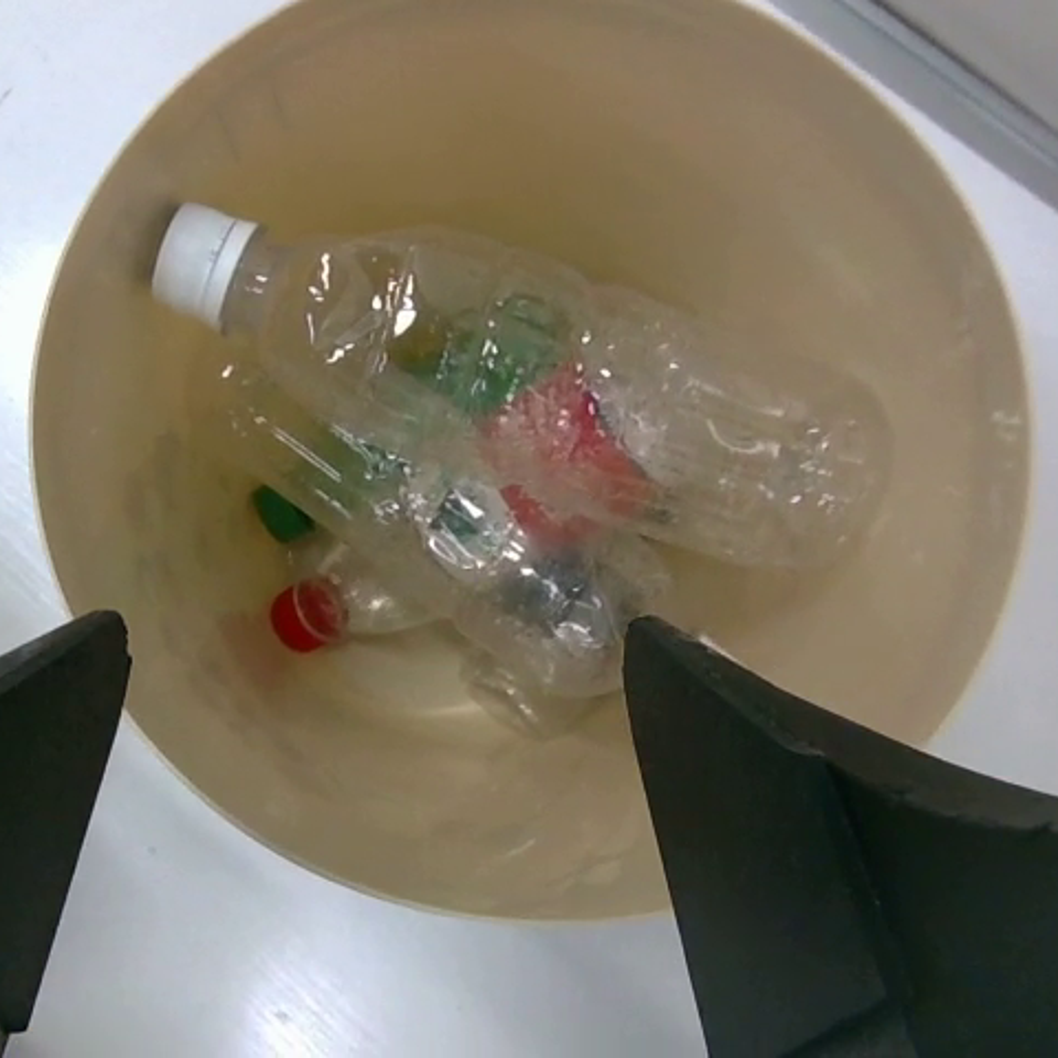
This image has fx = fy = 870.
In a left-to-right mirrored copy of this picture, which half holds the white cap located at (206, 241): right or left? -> right
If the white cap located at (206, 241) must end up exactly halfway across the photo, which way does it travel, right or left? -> right
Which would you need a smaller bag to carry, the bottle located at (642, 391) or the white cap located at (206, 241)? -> the white cap
